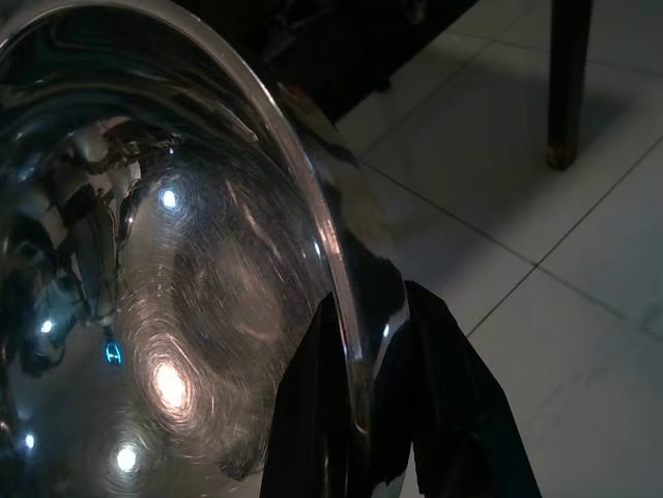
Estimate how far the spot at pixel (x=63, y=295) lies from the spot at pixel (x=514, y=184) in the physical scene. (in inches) 36.7
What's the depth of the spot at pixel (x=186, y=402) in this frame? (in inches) 5.4
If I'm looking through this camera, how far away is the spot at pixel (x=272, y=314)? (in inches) 4.8
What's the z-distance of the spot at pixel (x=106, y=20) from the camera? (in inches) 3.6
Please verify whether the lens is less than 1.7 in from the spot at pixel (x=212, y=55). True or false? False.
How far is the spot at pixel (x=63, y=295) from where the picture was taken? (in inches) 5.9
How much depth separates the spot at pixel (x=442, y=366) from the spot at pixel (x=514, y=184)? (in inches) 33.7
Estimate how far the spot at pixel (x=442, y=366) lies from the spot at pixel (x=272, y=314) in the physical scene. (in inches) 2.5
